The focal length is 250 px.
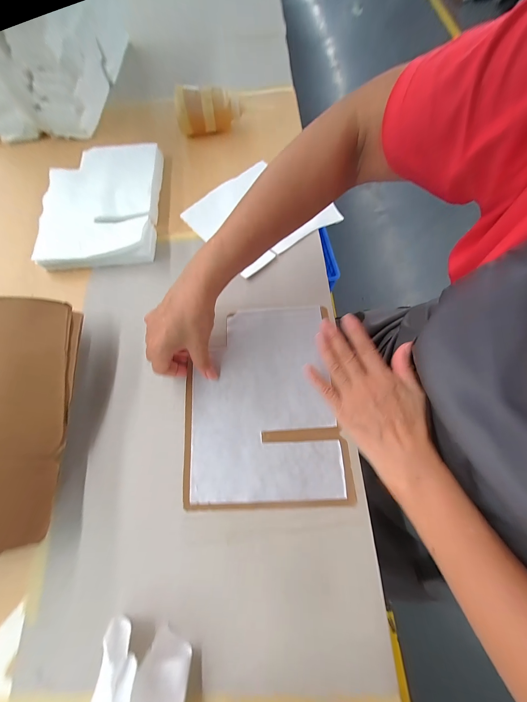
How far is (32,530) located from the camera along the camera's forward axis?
9.86 inches

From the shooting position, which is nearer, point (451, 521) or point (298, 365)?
point (451, 521)

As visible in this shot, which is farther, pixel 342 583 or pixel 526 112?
pixel 342 583

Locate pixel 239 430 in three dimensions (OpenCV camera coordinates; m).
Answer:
(-0.029, 0.097, 0.310)

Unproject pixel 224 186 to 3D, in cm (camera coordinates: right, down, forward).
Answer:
(-6.8, -28.7, 43.9)

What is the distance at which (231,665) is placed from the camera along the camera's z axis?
9.40 inches

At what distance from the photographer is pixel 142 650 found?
9.22 inches

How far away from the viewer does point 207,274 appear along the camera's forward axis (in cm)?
25.2

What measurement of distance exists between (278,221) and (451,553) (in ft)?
1.112

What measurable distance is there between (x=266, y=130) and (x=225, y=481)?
67.3 cm

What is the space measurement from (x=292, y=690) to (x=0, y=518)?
12.43 inches

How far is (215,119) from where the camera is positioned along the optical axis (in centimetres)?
45.9

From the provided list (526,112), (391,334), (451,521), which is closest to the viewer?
(526,112)

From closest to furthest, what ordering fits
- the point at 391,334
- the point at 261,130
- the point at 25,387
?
the point at 25,387, the point at 391,334, the point at 261,130

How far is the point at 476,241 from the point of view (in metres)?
0.242

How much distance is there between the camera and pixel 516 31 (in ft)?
0.524

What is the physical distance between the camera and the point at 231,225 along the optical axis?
252 mm

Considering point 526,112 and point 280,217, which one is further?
point 280,217

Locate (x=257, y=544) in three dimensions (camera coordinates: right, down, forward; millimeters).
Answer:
(-6, 206, 268)

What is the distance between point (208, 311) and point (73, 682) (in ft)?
1.260

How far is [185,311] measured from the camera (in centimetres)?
25.6

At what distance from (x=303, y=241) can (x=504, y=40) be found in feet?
0.830

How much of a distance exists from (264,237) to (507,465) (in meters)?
0.286
